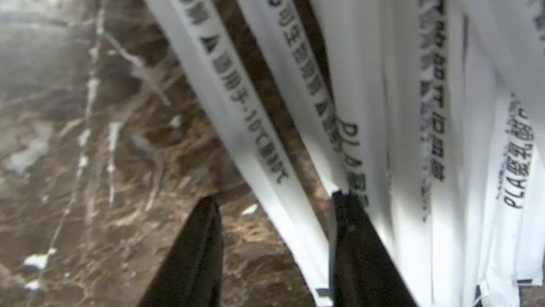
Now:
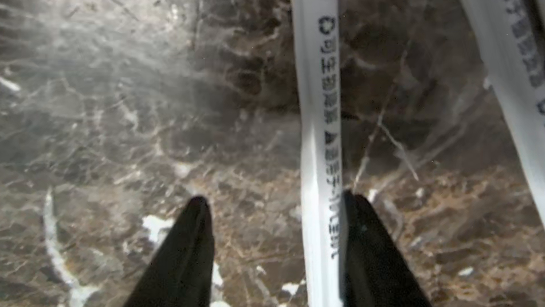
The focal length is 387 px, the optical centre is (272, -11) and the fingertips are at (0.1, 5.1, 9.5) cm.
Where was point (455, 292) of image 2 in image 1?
[242, 234]
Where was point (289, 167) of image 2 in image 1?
out of view
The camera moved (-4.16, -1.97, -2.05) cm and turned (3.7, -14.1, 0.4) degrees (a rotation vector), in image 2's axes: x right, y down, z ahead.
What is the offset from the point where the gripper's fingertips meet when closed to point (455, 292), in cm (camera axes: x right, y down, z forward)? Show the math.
In image 1: (242, 234)
Lens distortion: small
Without the rotation = (242, 234) rotated by (-3.7, 14.1, -0.4) degrees = (341, 274)
Parallax in x = 341 − 455 = -114 px
Pixels from centre = 341 − 272 = 69 px
Depth = (focal length × move right − pixels from centre × move ahead) ÷ parallax = (387 × (-4.16) − 69 × (-2.05)) ÷ (-114) = (-1609.92 − (-141.45)) ÷ (-114) = -1468.47 ÷ (-114) = 12.9 cm
Right of the camera ≈ 6.2 cm
Down from the camera ≈ 9.4 cm
Offset = (right, down, depth) − fingertips = (6.2, 9.4, 12.9) − (0.1, 5.1, 9.5) = (6.1, 4.3, 3.4) cm
Between the fingers? no
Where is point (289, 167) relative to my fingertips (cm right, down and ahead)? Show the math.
In image 1: out of view, so can't triangulate
Depth ≈ 10.7 cm
Right of the camera ≈ 0.5 cm
Down from the camera ≈ 4.6 cm
Offset = (right, down, depth) − fingertips = (0.5, 4.6, 10.7) − (0.1, 5.1, 9.5) = (0.4, -0.5, 1.2) cm
Between the fingers? maybe
